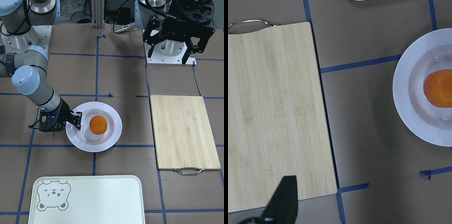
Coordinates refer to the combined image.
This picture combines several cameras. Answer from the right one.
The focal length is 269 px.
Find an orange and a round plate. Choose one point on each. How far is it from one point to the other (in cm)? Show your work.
Orange: pixel (445, 88), depth ≈ 46.4 cm
Round plate: pixel (412, 113), depth ≈ 50.8 cm
Offset in the image plane ≈ 6.7 cm
Depth offset = 50.8 − 46.4 = 4.4 cm
Straight-line distance = √(offset in the image plane² + depth offset²) = √(6.7² + 4.4²) = 8.0 cm
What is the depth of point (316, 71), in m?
0.51
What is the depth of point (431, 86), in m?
0.48
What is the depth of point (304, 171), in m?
0.51
